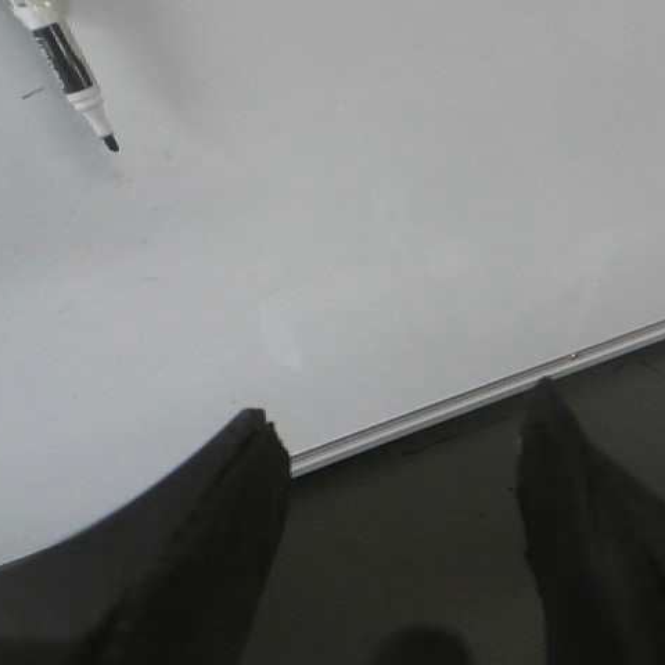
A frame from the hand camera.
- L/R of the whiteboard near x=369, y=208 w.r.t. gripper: Left.
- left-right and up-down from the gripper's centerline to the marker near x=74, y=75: 0.13m left / 0.06m up.
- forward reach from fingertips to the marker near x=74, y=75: 0.21m.
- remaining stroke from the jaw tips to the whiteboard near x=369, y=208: 0.29m.
